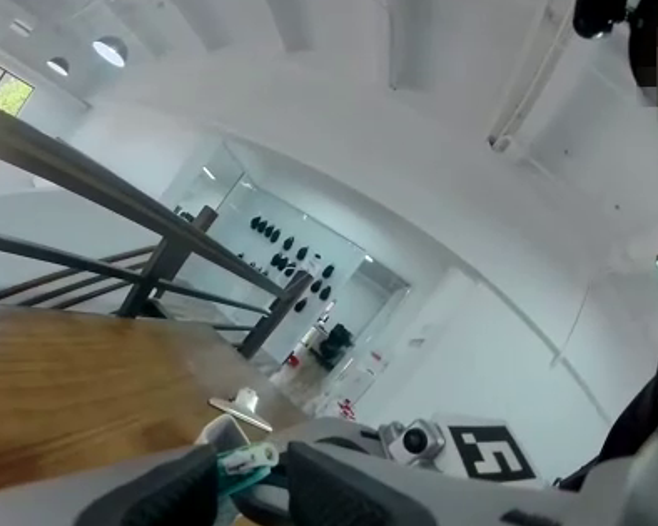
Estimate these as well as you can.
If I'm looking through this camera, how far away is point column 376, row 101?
Approx. 8.9 feet
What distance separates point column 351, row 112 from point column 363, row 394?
Approx. 10.3 feet
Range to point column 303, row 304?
Approx. 13.4 feet
